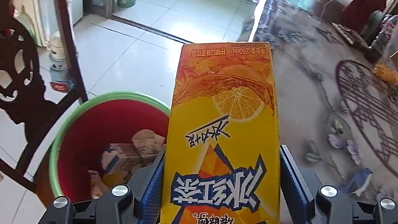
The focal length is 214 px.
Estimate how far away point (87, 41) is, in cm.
129.3
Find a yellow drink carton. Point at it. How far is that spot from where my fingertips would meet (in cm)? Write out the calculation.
Where the fingertips would meet: at (224, 152), depth ≈ 13.1 cm
Yellow drink carton: at (222, 141), depth ≈ 10.1 cm
Ahead = object depth - fingertip depth = 10.1 - 13.1 = -3.0 cm
Right of the fingertips ≈ -0.1 cm
Down from the fingertips ≈ -1.4 cm
Distance = √(ahead² + right² + down²) = √((-3.0)² + (-0.1)² + (-1.4)²) = 3.3 cm
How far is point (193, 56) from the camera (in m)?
0.125
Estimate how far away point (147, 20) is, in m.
1.654
